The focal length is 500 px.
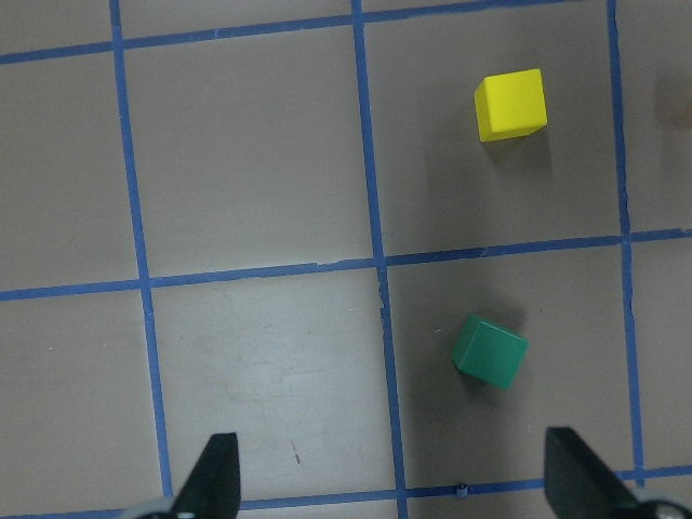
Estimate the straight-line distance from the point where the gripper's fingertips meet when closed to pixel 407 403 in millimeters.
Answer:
357

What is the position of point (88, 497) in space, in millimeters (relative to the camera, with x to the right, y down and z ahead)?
(-271, 246, 519)

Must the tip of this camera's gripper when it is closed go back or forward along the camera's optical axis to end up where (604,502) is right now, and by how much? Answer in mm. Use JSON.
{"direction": "back", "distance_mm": 50}

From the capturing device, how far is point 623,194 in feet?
1.600

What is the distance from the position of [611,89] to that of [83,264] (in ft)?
1.800

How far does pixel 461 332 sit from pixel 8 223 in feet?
1.542

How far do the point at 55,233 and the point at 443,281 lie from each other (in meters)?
0.393

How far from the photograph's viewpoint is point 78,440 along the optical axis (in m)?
0.516

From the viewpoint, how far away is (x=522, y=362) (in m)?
0.498

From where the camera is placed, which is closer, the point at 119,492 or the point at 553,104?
the point at 553,104

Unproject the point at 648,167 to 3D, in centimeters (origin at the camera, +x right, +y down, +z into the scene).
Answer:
(29.1, -9.2, 48.6)

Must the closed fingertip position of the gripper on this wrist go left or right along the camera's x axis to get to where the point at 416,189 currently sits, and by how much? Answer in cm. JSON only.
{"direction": "right", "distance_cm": 5.4}

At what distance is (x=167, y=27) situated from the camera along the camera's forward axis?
492 mm

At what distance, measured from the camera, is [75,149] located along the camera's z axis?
0.501m

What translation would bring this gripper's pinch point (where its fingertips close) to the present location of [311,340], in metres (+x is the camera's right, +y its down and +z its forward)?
(-0.050, 0.021, 0.343)

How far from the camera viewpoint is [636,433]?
49.8 cm

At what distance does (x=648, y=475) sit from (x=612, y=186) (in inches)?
11.46

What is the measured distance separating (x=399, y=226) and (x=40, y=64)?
1.287 ft

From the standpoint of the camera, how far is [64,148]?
501 mm

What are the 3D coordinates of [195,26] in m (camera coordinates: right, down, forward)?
(-0.151, -0.231, 0.491)

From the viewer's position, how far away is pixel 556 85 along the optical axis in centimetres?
48.4

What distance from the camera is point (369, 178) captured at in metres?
0.494

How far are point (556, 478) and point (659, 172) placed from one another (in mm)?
450
